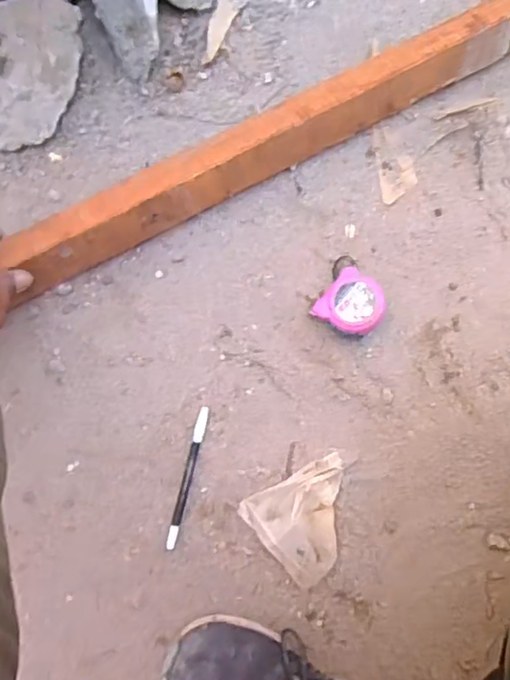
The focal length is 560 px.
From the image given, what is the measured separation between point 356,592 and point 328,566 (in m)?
0.043

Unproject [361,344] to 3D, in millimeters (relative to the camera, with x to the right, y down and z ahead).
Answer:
(119, 4, 616)

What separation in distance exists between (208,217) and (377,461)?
326 millimetres

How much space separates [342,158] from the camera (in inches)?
25.05

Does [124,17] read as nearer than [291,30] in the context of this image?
Yes

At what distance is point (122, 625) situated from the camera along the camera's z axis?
58.7 centimetres

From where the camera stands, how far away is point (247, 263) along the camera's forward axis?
0.624 meters

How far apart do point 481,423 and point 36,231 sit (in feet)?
1.680

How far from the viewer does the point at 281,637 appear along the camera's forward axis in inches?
22.90

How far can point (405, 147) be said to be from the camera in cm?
63.9

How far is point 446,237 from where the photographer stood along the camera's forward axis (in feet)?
2.075

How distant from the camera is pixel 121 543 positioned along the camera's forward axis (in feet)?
1.939

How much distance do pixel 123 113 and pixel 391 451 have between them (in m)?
0.477

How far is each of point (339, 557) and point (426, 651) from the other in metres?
0.146

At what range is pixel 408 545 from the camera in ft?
1.998

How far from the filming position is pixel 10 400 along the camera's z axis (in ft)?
1.951

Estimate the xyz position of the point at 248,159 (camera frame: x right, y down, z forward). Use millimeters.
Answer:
(-5, -185, 575)

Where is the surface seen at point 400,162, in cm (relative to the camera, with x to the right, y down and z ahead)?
(16.9, -20.5, 63.7)

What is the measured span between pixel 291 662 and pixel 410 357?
0.332 meters
